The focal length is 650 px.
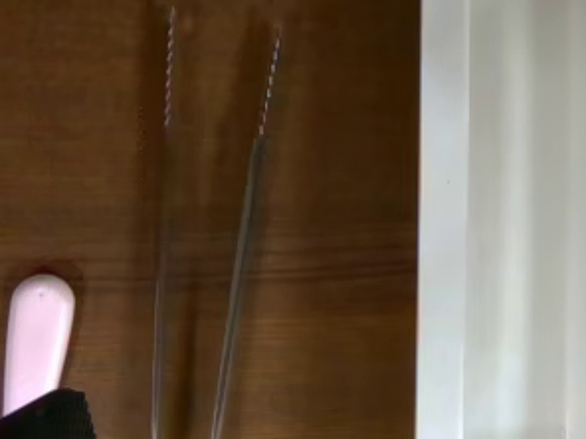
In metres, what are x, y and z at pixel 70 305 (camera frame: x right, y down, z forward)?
(-0.083, 0.032, 0.262)

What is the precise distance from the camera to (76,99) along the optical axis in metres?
0.265

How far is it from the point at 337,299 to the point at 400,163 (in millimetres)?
63

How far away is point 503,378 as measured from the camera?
26.9cm

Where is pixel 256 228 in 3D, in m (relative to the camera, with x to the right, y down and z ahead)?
(-0.014, 0.003, 0.267)

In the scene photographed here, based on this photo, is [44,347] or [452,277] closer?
[452,277]

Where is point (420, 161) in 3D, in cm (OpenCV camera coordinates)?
(4.4, -2.0, 21.9)

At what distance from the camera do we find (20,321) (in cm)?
26.1

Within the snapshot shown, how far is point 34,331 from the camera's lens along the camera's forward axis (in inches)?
10.27

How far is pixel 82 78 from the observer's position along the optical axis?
0.264m

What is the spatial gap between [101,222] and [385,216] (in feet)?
0.366

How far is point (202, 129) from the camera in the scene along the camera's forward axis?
0.872ft

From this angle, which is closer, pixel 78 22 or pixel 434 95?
pixel 434 95

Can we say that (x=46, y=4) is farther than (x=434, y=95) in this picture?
Yes

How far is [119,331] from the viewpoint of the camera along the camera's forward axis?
26.6cm

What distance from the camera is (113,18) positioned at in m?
0.264

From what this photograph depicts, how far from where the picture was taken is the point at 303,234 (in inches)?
10.52

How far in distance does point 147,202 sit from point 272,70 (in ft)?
0.238

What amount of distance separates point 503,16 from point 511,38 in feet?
0.033

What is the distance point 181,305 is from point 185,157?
5.9 centimetres

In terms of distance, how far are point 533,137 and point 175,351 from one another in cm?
17.4
